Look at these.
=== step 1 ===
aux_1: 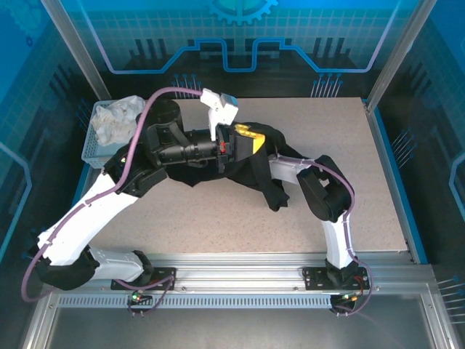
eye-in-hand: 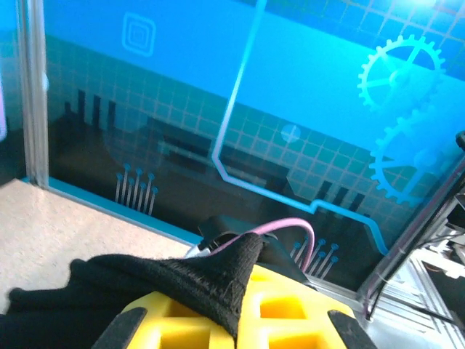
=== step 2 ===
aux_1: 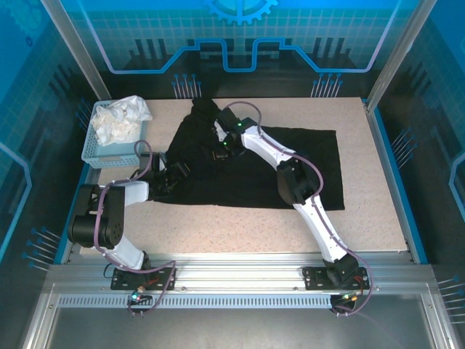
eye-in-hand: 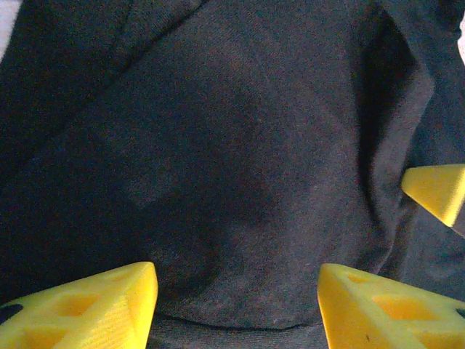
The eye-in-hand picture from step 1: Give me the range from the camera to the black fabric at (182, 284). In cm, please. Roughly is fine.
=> 7 centimeters.
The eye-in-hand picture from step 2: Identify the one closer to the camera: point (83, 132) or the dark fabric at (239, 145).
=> Point (83, 132).
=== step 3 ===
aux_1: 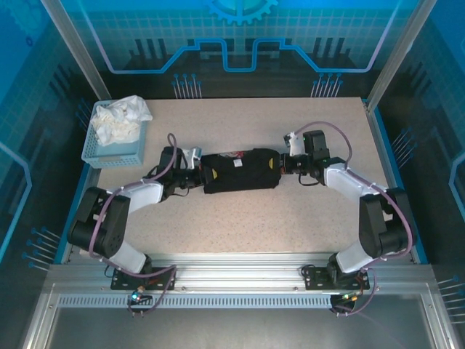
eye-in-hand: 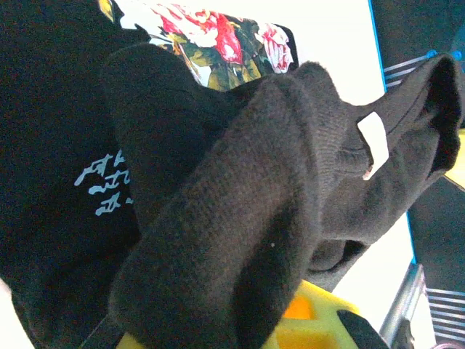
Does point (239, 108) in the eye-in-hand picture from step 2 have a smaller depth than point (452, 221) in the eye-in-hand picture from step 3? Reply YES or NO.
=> YES.
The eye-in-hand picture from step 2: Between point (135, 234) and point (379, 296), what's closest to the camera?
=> Point (379, 296).
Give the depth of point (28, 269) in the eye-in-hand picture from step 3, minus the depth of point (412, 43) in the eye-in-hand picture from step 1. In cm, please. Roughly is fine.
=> -41 centimeters.
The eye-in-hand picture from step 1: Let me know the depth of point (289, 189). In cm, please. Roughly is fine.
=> 72 centimeters.
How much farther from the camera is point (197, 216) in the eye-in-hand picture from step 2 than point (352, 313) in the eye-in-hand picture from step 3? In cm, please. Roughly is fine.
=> 4 centimeters.
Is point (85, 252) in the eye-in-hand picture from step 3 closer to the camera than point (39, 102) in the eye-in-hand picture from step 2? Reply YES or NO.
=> NO.
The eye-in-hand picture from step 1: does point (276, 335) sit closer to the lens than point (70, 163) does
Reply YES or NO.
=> YES.
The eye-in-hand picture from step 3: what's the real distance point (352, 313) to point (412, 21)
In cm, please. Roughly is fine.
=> 77 centimeters.
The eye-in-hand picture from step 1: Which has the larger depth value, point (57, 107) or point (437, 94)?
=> Point (57, 107).
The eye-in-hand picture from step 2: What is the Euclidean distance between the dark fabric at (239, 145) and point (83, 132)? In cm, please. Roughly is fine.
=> 6 centimeters.
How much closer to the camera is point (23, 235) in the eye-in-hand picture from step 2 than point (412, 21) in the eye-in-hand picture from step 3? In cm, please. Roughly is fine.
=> 55 centimeters.
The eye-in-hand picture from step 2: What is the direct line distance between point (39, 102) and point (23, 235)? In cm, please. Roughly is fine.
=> 4 centimeters.
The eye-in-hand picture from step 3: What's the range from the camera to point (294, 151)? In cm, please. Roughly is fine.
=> 7 centimeters.
